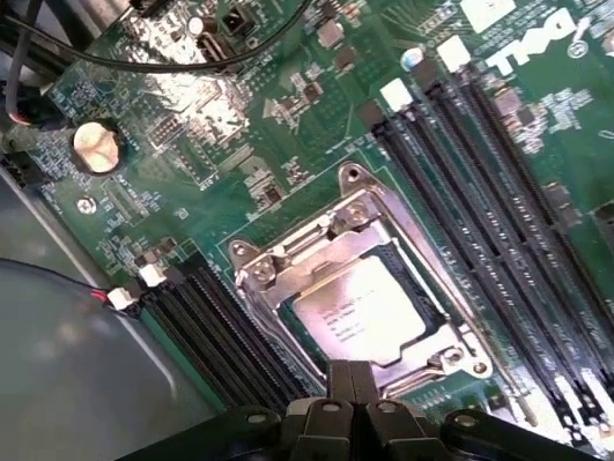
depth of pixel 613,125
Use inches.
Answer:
5.9
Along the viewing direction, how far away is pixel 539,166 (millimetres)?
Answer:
158
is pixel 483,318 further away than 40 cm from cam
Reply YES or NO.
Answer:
NO
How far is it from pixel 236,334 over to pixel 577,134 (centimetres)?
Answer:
15.4
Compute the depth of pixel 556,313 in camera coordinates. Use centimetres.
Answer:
16.9
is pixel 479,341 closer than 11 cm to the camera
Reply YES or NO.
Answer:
NO
